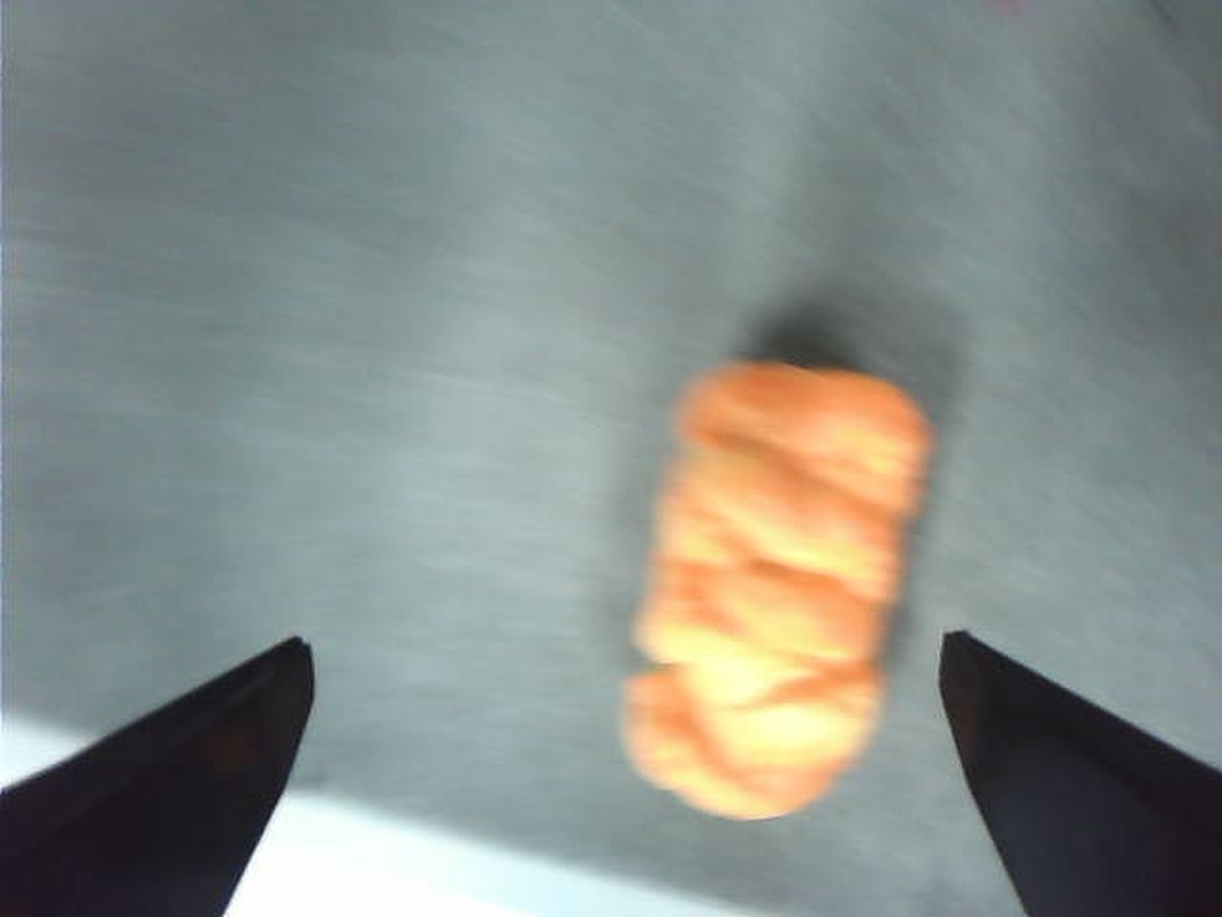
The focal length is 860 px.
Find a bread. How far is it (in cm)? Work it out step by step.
Location: (781, 591)
Endpoints: (724, 816), (817, 369)
Size in the image = √((817 - 724)² + (816 - 369)²) = 457 px
True size ≈ 11.3 cm
Distance = focal length · true size / size in the image = 860 · 11.3 / 457 = 21.3 cm
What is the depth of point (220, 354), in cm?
28.0
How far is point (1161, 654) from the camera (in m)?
0.219
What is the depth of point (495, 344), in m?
0.257
